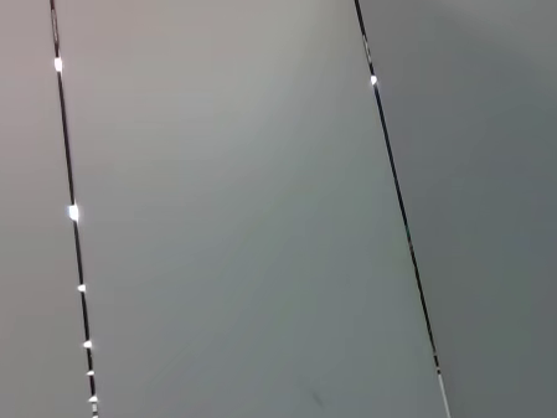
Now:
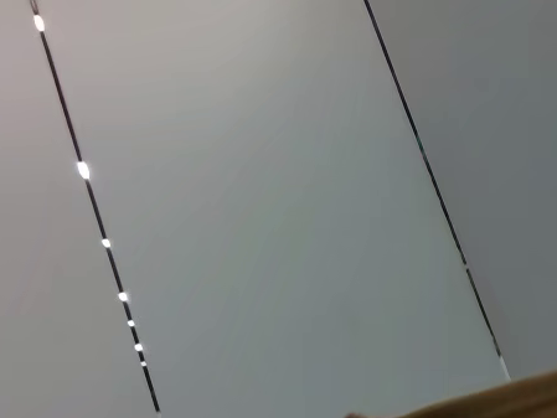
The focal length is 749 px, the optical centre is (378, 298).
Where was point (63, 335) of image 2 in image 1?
[18, 373]
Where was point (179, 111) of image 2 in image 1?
[180, 170]
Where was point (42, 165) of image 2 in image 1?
[33, 200]
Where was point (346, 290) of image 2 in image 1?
[316, 372]
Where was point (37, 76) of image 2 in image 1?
[46, 114]
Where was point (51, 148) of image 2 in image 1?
[45, 185]
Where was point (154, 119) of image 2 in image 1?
[154, 174]
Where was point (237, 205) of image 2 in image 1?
[221, 270]
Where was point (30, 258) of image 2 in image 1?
[0, 290]
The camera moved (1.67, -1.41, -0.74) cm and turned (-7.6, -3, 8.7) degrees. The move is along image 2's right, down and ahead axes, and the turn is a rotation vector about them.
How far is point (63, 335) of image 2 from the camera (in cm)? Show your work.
Match in image 1: (18, 373)
Lens distortion: small
Without the rotation = (18, 373) rotated by (7.6, 3, -8.7) degrees = (75, 322)
Disparity in y = 322 - 335 = -13 px
Pixels from centre = 322 - 298 = 24 px
Depth = (focal length * move down - pixels from centre * move ahead) / disparity = (749 * (-1.41) - 24 * (-0.74)) / (-13) = (-1056.09 - (-17.76)) / (-13) = -1038.33 / (-13) = 79.9 cm
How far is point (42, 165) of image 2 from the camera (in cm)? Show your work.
Match in image 1: (33, 200)
Lens distortion: small
Without the rotation = (33, 200) rotated by (7.6, 3, -8.7) degrees = (54, 151)
Disparity in y = 151 - 165 = -14 px
Pixels from centre = 151 - 298 = -147 px
Depth = (focal length * move down - pixels from centre * move ahead) / disparity = (749 * (-1.41) - (-147) * (-0.74)) / (-14) = (-1056.09 - 108.78) / (-14) = -1164.87 / (-14) = 83.2 cm
